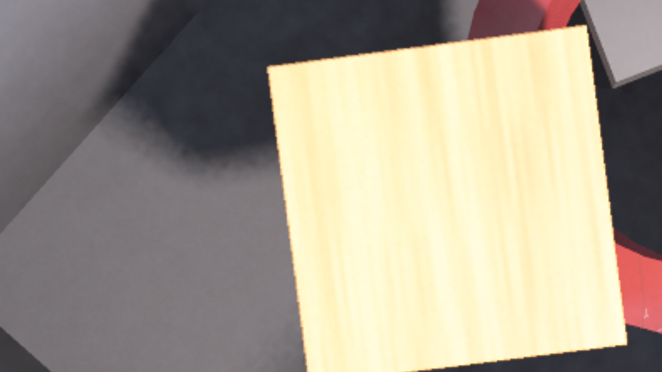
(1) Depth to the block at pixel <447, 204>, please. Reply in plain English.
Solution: It's about 34.0 cm away.
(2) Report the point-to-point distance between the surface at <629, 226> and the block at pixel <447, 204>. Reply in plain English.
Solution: Roughly 16.1 cm in a straight line.
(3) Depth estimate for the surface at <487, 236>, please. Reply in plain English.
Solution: Maybe 34.0 cm.
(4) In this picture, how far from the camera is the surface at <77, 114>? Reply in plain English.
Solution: 44.7 cm from the camera.
